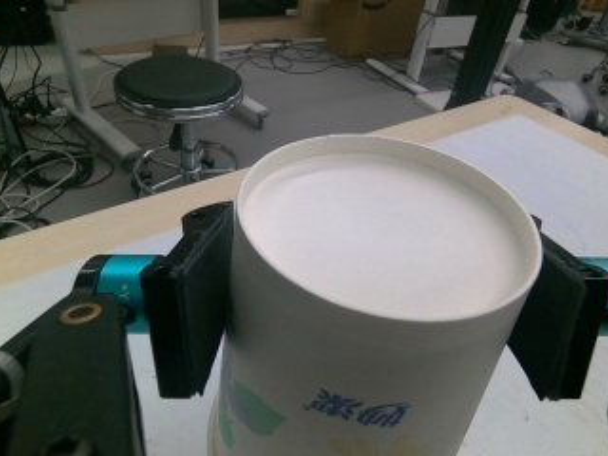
Prompt: Not the pixel distance, the real one: how far is the top cup seen at (382, 285) from the spot at pixel (297, 52)? Report lengths in feet. Format: JSON
Response: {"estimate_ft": 8.8}

Prompt: In this picture, how far from the camera is the spot at pixel (380, 120)? Report lengths in feet. Format: JSON
Response: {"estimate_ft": 6.4}

Prompt: Any idea how far the spot at pixel (437, 37) is from the spot at pixel (396, 251)? Report lengths in feet. Format: JSON
Response: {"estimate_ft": 7.6}

Prompt: Which is closest to the camera between the spot at pixel (437, 37) and the top cup seen at (382, 285)? Format: JSON
Response: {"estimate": "top cup seen at (382, 285)"}

Prompt: How far away does the spot at pixel (297, 52) sit from the point where this was shot? Report lengths in feet. Format: JSON
Response: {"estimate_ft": 8.3}

